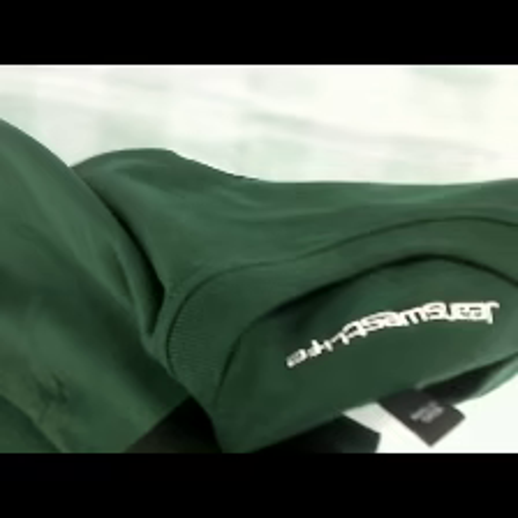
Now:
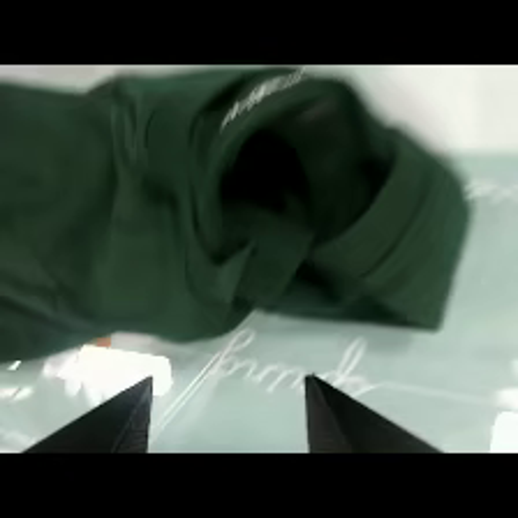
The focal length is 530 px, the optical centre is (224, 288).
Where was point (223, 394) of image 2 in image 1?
out of view
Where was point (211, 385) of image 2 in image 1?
out of view
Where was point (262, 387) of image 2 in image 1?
out of view
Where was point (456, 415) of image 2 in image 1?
out of view
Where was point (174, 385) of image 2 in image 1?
out of view
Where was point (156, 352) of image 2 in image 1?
out of view
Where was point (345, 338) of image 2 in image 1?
out of view
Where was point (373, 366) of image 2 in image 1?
out of view
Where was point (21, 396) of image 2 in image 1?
out of view
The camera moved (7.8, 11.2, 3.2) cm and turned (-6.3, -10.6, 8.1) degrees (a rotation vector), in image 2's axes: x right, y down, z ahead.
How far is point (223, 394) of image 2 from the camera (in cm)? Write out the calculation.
In image 1: out of view, so can't triangulate
Depth ≈ 35.5 cm
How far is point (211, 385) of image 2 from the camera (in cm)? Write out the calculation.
In image 1: out of view, so can't triangulate
Depth ≈ 35.5 cm
